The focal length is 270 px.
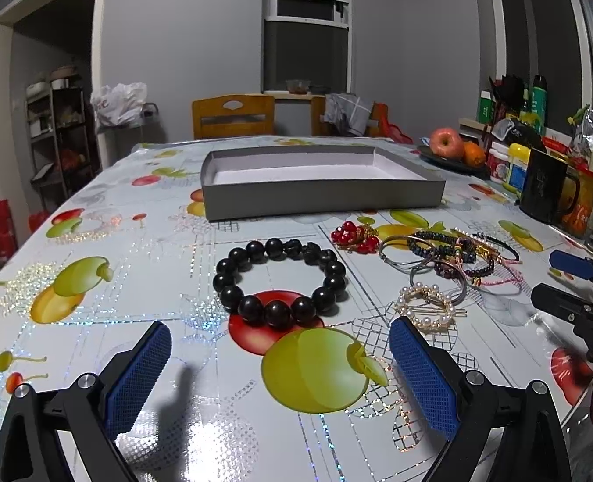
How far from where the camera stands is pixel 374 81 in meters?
1.385

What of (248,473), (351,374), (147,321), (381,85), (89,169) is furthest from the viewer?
(89,169)

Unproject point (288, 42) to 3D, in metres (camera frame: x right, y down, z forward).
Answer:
(-0.026, -1.141, 1.245)

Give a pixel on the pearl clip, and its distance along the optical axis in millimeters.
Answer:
(427, 308), 159 millimeters

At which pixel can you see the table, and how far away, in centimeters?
(175,449), 7.7 centimeters

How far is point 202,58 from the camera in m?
1.120

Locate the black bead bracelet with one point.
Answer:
(280, 284)

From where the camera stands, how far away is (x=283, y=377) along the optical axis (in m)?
0.117

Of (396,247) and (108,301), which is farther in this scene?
(396,247)

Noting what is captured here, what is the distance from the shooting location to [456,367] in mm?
73

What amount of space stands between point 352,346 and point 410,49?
180.2 centimetres

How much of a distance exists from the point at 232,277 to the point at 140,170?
1.356ft

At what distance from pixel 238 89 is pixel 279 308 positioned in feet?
4.694

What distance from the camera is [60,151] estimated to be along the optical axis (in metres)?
1.572

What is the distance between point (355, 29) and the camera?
1.209 metres

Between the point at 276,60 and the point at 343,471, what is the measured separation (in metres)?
1.654

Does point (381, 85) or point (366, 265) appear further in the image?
point (381, 85)

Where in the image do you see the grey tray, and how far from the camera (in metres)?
(316, 199), 0.272 metres

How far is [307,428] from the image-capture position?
0.093 metres

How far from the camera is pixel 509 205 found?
378mm

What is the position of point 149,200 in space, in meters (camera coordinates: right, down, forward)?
(-0.188, -0.053, 0.308)
